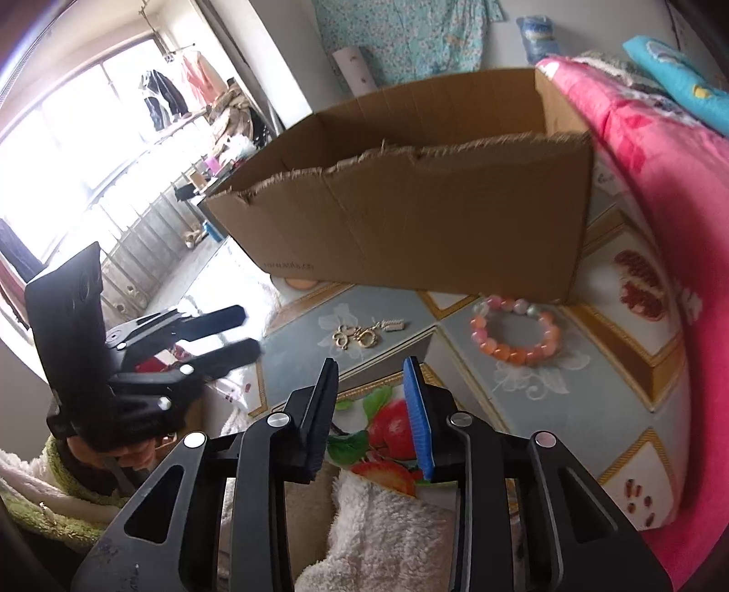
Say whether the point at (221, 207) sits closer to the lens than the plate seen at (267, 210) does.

The camera can't see the plate from here.

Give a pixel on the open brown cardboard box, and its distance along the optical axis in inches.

(410, 219), 6 in

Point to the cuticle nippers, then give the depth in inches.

I'd need a view that shows the cuticle nippers, and this one doesn't.

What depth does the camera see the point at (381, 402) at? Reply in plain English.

Its depth is about 6 in.

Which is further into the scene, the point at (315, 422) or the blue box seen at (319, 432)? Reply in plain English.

I don't see the blue box anywhere in the frame.

